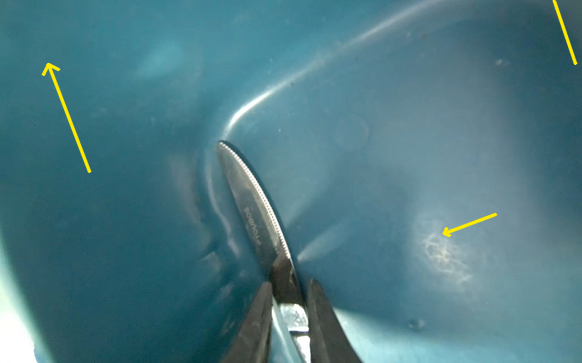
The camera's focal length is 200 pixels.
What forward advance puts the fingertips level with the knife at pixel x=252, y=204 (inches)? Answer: 0.5
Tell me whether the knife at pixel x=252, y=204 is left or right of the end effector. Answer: left
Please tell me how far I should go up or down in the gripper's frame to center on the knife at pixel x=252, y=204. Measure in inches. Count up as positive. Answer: 1.5
